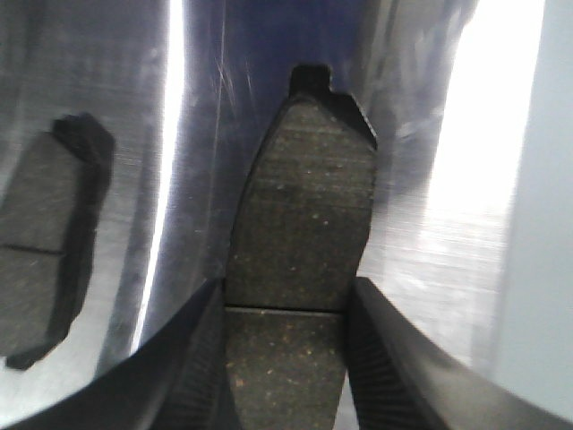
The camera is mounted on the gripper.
From the camera's point of view, how much farther is point (511, 291) than point (430, 351)? Report lengths in centimetres. Tell me briefly.
12.4 centimetres more distance.
Report the point-to-point distance between point (511, 291) and point (38, 127). Report lengths in centimetres. Tell me briefly.
About 23.9 centimetres apart.
camera to point (381, 94) distance pls
Report lengths in centimetres. Tell me briefly.
About 21.5 centimetres.
the depth at point (183, 128)? Report lengths in centimetres. Tell me briefly.
Depth: 21.7 centimetres.
how far away is point (38, 127) from the camera in this shot
Report lengths in centimetres. Tell me briefly.
About 21.9 centimetres.
Tell me how far into the scene point (154, 283) sits, measured from the camera. Report lengths in centimetres. Tell me briefly.
21.3 centimetres from the camera.
